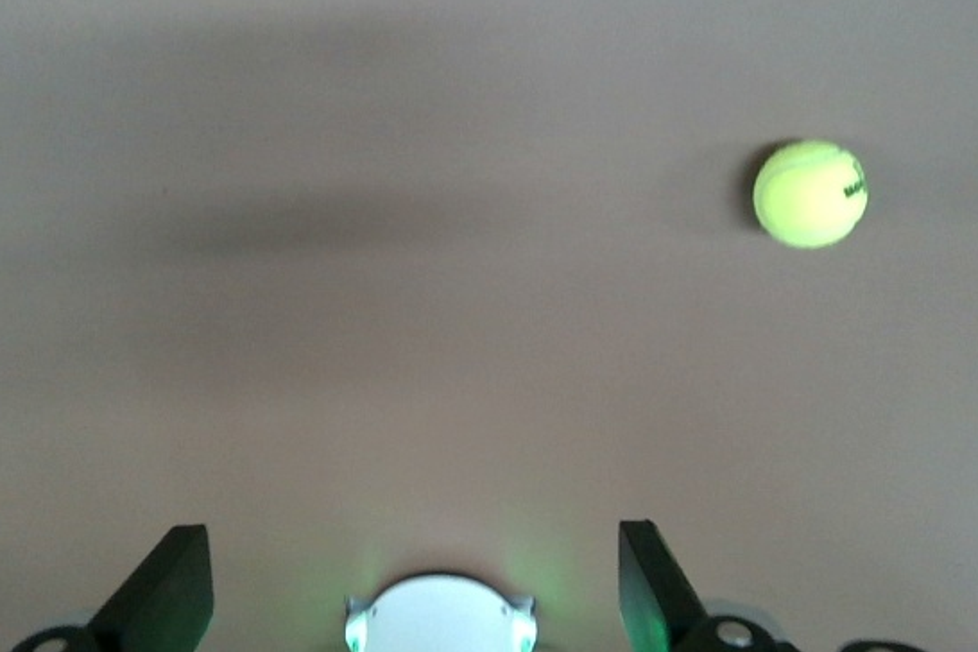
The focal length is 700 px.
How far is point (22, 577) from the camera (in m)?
0.67
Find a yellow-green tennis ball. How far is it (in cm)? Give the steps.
Location: (808, 194)
Edges: (810, 140), (810, 248)
Size in pixels = 248 - 140 = 108 px
Physical size ≈ 7.1 cm
Distance = focal length * physical size / size in pixels = 700 * 7.1 / 108 = 46.0 cm
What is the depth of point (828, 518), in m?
0.63
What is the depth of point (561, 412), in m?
0.58
